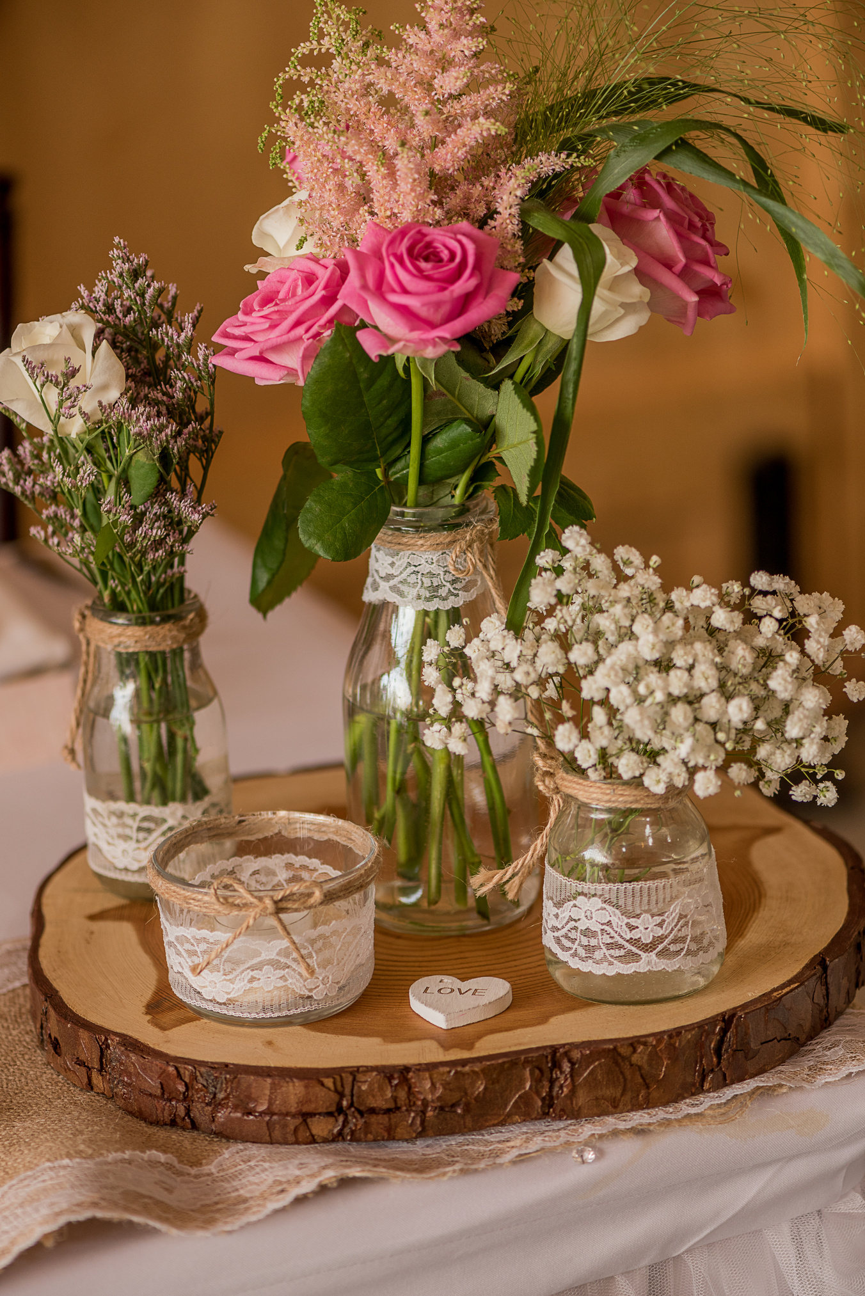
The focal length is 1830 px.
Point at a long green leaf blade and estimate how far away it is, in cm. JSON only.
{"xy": [569, 385], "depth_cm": 65.5}
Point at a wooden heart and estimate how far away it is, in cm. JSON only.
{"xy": [459, 1000], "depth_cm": 70.8}
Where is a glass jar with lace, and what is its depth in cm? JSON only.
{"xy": [398, 741], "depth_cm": 74.6}
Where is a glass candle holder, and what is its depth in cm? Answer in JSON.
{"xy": [267, 915], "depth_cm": 66.9}
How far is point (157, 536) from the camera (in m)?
0.731
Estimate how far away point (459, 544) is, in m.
0.722
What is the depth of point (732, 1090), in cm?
69.3
